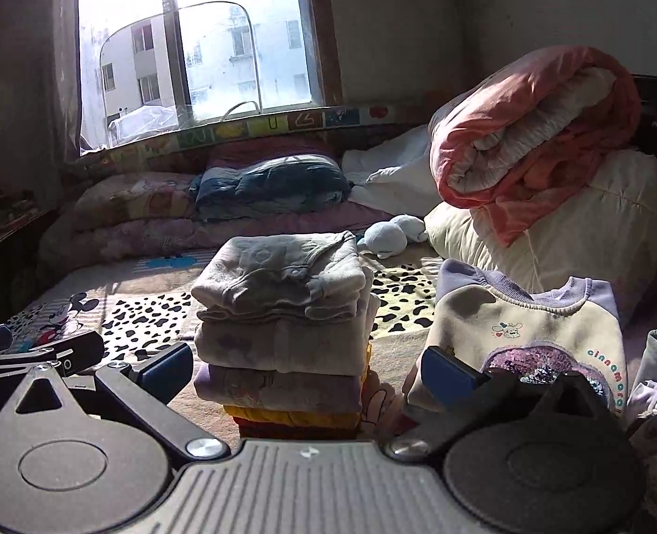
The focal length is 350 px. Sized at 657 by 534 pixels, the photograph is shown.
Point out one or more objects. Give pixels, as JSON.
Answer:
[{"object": "cream sweatshirt", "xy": [529, 337]}]

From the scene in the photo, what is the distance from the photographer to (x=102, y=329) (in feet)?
2.448

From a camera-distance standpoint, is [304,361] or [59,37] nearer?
[304,361]

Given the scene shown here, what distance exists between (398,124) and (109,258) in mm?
1405

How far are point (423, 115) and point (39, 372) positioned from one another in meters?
1.744

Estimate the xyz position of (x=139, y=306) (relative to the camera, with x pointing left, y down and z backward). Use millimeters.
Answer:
(508, 107, -842)

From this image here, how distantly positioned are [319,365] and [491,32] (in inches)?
66.47

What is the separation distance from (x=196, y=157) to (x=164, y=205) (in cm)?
37.8

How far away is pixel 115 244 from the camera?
1169 millimetres

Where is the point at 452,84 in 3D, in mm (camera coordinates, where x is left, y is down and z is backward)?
(-638, -915, -1508)

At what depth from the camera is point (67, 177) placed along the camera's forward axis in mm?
1441

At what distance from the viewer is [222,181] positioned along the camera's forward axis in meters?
1.203

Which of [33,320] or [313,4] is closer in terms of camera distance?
[33,320]

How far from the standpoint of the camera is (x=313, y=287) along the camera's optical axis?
0.390 meters

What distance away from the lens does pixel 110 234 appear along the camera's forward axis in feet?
3.873

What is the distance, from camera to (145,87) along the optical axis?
1441 mm

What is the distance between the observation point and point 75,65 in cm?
119.8

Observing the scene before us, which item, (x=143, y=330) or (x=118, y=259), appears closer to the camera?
(x=143, y=330)
